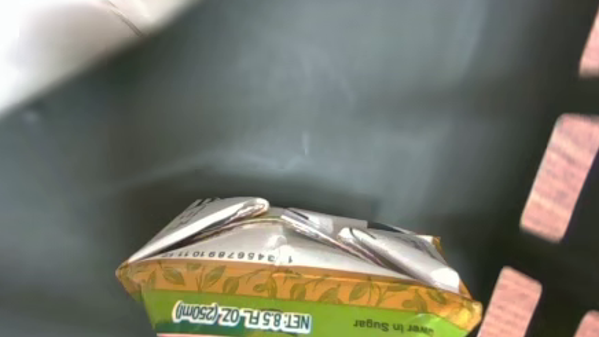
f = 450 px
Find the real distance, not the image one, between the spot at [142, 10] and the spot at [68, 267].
2.6 inches
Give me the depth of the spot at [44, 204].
4.2 inches
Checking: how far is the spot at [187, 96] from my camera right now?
4.2 inches
